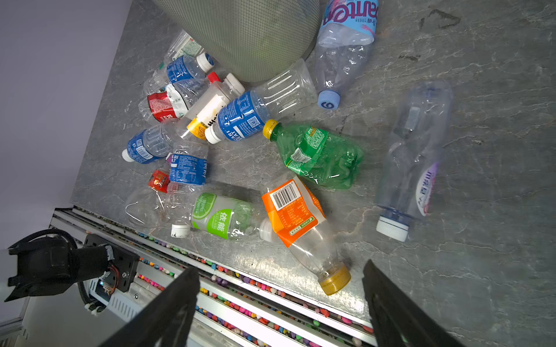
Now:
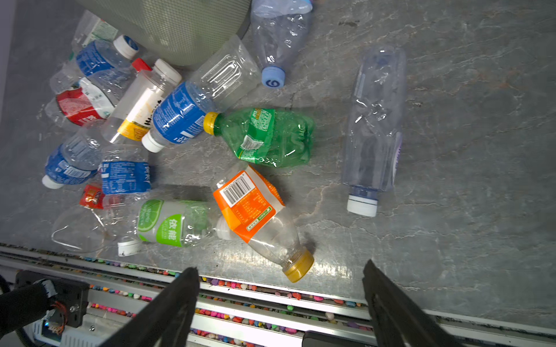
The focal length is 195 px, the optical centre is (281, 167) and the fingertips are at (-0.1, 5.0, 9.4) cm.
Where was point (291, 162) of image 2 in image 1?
[333, 184]
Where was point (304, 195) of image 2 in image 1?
[345, 213]
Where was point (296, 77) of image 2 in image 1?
[350, 102]
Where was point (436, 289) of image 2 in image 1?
[485, 343]
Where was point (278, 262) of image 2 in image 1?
[315, 272]
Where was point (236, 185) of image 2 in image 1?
[284, 191]
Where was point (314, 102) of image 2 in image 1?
[365, 126]
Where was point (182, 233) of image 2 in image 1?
[230, 227]
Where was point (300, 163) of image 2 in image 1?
[341, 187]
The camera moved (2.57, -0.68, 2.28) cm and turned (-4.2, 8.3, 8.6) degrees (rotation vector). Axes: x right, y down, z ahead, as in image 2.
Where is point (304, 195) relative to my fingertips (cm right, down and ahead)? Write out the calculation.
In image 1: (345, 213)
Lens distortion: small
Corrected for the turn = (345, 213) rotated by (4.2, -8.3, -8.6) degrees = (319, 189)
Shift in x = 319 − 304 = 15 px
Pixels from centre = 319 − 281 = 38 px
Depth = (focal length × move right − pixels from centre × move ahead) / shift = (195 × 2.57 − 38 × 2.28) / 15 = (501.15 − 86.64) / 15 = 414.51 / 15 = 27.6 cm
Right of the camera ≈ 3.4 cm
Down from the camera ≈ 3.7 cm
From the fingertips = (right, down, depth) − fingertips = (3.4, 3.7, 27.6) − (-0.1, 5.0, 9.4) = (3.5, -1.3, 18.2) cm
Between the fingers? no
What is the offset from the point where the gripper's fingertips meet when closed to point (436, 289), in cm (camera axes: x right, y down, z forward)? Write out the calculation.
In image 1: (485, 343)
Lens distortion: small, but non-square pixels can throw off triangulation
Estimated depth ≈ 23.0 cm
Right of the camera ≈ 18.3 cm
Down from the camera ≈ 13.6 cm
From the fingertips = (right, down, depth) − fingertips = (18.3, 13.6, 23.0) − (-0.1, 5.0, 9.4) = (18.4, 8.6, 13.6) cm
Between the fingers? no
